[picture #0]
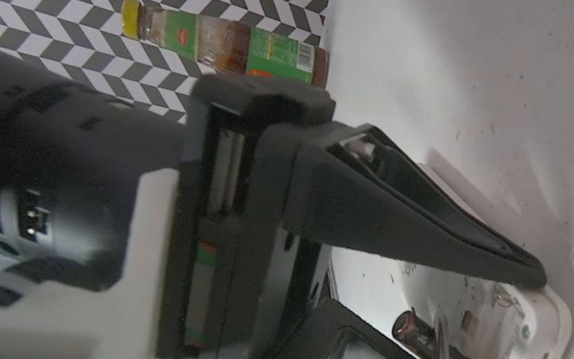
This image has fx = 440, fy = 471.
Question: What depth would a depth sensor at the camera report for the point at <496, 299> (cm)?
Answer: ~14.0 centimeters.

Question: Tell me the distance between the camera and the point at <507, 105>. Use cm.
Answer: ~16.4 centimeters.

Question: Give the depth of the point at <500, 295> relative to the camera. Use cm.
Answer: ~13.7 centimeters.

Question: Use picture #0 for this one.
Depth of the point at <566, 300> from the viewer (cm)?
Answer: ~11.5 centimeters.

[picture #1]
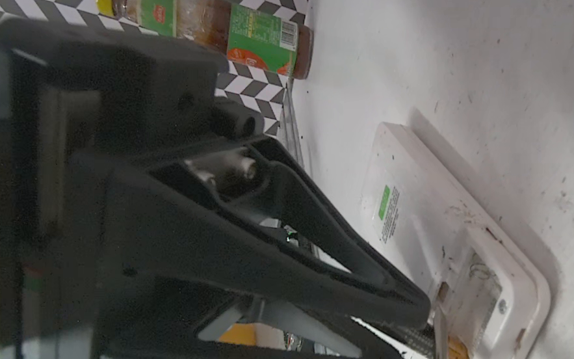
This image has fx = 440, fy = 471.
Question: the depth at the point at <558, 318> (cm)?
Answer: ~10.3 centimeters.

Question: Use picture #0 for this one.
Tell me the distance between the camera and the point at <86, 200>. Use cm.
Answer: ~13.5 centimeters.

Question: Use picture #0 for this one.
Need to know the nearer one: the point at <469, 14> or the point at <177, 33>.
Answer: The point at <469, 14>.

